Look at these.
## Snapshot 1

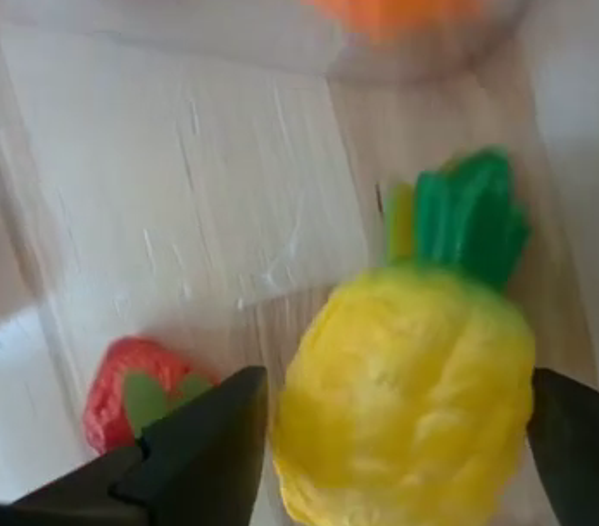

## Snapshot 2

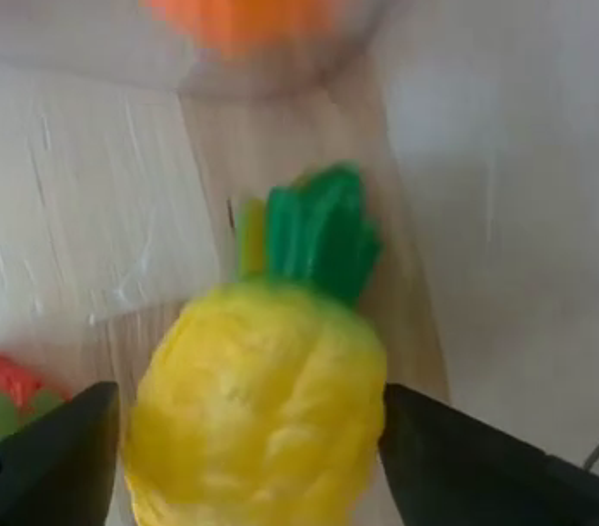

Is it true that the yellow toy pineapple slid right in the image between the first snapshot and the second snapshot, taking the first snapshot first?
no
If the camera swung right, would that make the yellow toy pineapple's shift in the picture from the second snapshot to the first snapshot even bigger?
no
